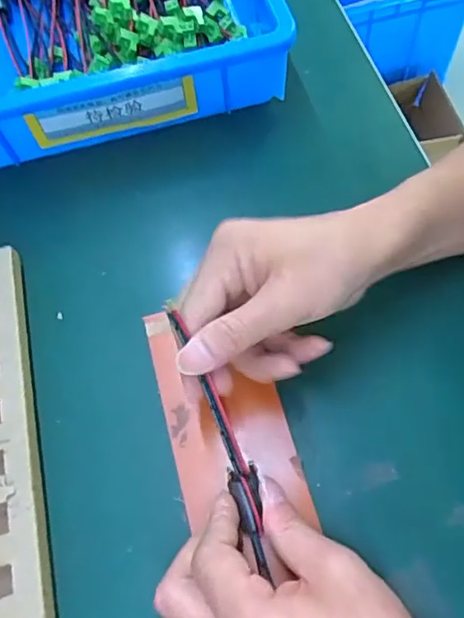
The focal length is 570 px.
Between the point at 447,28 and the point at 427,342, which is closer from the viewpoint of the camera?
the point at 427,342

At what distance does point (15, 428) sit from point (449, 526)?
0.872 ft

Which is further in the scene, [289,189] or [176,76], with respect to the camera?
[289,189]

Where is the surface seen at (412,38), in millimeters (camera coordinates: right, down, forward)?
(321, -481, 973)

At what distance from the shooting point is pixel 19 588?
318 millimetres

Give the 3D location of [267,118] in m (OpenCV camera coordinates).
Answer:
(0.030, -0.161, 0.469)

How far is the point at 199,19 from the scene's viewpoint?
1.535 ft

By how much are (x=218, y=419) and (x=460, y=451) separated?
0.155m

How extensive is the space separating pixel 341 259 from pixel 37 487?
219 millimetres

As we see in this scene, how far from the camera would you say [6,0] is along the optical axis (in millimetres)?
544

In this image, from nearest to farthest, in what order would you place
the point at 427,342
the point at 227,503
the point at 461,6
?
the point at 227,503 → the point at 427,342 → the point at 461,6

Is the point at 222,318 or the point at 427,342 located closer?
the point at 222,318

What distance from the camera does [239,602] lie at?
0.259 m

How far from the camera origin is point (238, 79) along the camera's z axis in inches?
16.92

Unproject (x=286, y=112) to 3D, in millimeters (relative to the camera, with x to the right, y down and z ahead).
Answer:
(46, -166, 471)

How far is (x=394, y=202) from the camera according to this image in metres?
0.337

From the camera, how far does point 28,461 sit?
34.8 cm

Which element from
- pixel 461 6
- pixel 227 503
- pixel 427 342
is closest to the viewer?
pixel 227 503

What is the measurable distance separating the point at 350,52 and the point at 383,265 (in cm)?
28.0

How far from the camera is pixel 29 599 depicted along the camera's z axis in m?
0.317

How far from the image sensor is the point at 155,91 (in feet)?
1.408

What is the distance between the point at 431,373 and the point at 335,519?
0.377 ft

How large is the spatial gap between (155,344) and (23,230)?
0.500 feet
